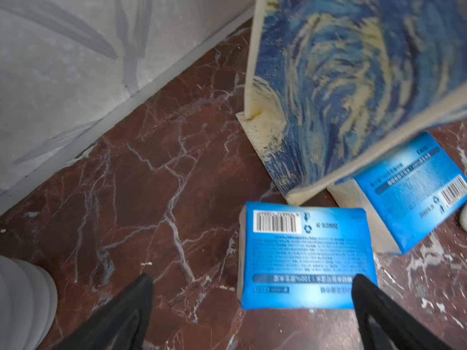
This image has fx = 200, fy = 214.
Q: Estimate how far the barcode label at (269, 221) sits to the left or right of the gripper tips. [centimeters]
A: 1.5 to the right
Q: Looking at this photo, what's the depth of the barcode label at (269, 221)? [centimeters]
A: 19.0
